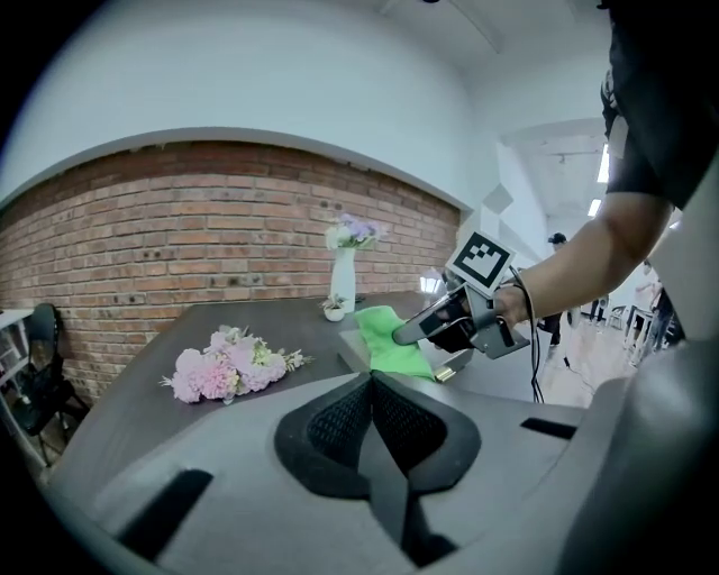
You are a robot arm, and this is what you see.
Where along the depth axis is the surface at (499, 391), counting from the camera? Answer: ~231 mm.
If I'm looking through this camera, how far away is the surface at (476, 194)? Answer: ~1102 mm.
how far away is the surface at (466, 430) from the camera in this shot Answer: ~47 mm.
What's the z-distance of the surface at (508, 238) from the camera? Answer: ~1827 mm.
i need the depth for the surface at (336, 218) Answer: ~777 mm.
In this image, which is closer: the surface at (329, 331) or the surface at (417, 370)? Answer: The surface at (417, 370).
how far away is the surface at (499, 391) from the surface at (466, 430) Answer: ~304 mm.
